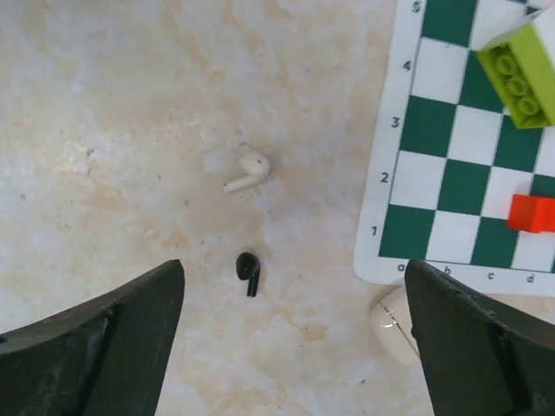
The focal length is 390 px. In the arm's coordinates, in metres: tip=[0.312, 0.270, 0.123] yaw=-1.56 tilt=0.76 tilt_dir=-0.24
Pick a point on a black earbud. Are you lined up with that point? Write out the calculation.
Black earbud: at (248, 263)
Where the gripper would land if it went straight down: (259, 226)
Offset right in the picture ≈ -0.008 m
Offset up in the picture ≈ -0.023 m
Picture right, in the arm's axes = (cos(yaw), sin(yaw)) = (cos(-1.56), sin(-1.56)) = (0.011, -1.000)
Picture up, in the arm's axes = (-sin(yaw), cos(yaw)) = (1.000, 0.011)
Move = offset right × picture right + offset up × picture up = -0.008 × (0.011, -1.000) + (-0.023) × (1.000, 0.011) = (-0.023, 0.008) m
Goal = tip + move = (0.312, 0.270) + (-0.023, 0.008) = (0.289, 0.278) m
Distance to move = √((-0.023)² + 0.008²) = 0.024 m
Lined up (within 0.02 m)? 0.024 ≥ 0.02, so no
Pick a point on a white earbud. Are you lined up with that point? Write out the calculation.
White earbud: at (256, 165)
Where the gripper would land if it went straight down: (259, 226)
Offset right in the picture ≈ -0.004 m
Offset up in the picture ≈ 0.040 m
Picture right, in the arm's axes = (cos(yaw), sin(yaw)) = (cos(-1.56), sin(-1.56)) = (0.011, -1.000)
Picture up, in the arm's axes = (-sin(yaw), cos(yaw)) = (1.000, 0.011)
Move = offset right × picture right + offset up × picture up = -0.004 × (0.011, -1.000) + 0.040 × (1.000, 0.011) = (0.040, 0.004) m
Goal = tip + move = (0.312, 0.270) + (0.040, 0.004) = (0.352, 0.274) m
Distance to move = √(0.040² + 0.004²) = 0.040 m
Lined up (within 0.02 m)? 0.040 ≥ 0.02, so no
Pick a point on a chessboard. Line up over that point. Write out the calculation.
Chessboard: at (455, 160)
Where the gripper would land if it went straight down: (259, 226)
Offset right in the picture ≈ 0.137 m
Offset up in the picture ≈ 0.044 m
Picture right, in the arm's axes = (cos(yaw), sin(yaw)) = (cos(-1.56), sin(-1.56)) = (0.011, -1.000)
Picture up, in the arm's axes = (-sin(yaw), cos(yaw)) = (1.000, 0.011)
Move = offset right × picture right + offset up × picture up = 0.137 × (0.011, -1.000) + 0.044 × (1.000, 0.011) = (0.046, -0.137) m
Goal = tip + move = (0.312, 0.270) + (0.046, -0.137) = (0.358, 0.133) m
Distance to move = √(0.046² + (-0.137)²) = 0.145 m
Already lined up (within 0.02 m)? 0.145 ≥ 0.02, so no
